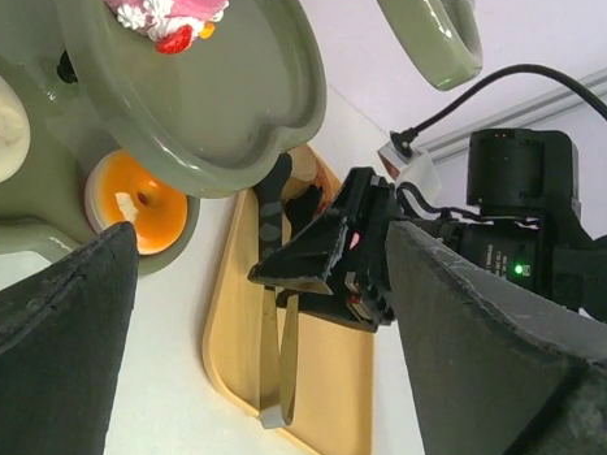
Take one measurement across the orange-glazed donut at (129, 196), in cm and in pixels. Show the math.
Physical size ≈ 6.8 cm
Edges: (90, 176), (176, 239)
Size in pixels = √((176 - 90)² + (239 - 176)²) = 107 px
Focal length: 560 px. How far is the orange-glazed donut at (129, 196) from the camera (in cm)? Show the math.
Depth = focal length × physical size / size in pixels = 560 × 6.8 / 107 = 35.6 cm
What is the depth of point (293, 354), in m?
0.45
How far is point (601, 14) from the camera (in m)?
0.69
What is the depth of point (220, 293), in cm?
42.0
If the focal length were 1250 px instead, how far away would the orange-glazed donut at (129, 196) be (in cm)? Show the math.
Depth = focal length × physical size / size in pixels = 1250 × 6.8 / 107 = 79.4 cm
